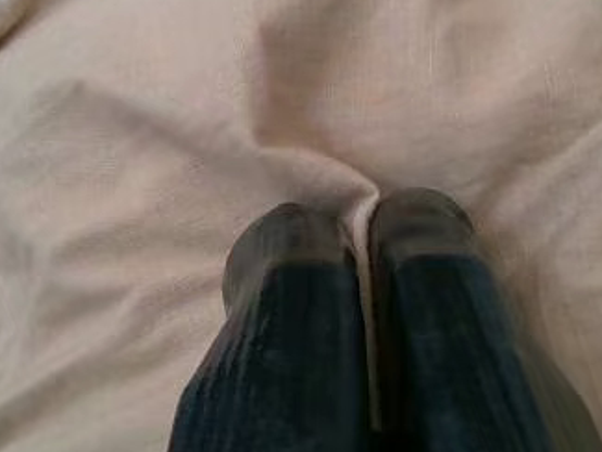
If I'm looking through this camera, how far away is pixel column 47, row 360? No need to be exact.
5 inches
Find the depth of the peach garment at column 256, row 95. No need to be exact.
4 inches
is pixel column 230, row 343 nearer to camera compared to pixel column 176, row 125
Yes
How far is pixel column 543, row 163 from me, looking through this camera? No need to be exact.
4 inches
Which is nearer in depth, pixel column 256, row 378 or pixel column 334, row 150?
Pixel column 256, row 378
